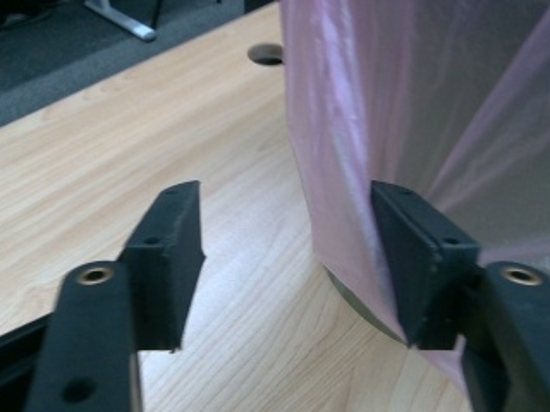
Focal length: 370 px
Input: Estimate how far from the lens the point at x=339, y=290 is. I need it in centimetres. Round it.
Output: 24
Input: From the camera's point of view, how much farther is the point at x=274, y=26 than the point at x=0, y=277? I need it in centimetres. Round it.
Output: 23
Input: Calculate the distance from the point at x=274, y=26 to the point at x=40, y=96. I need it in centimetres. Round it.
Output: 130
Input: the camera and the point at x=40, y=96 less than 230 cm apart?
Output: yes
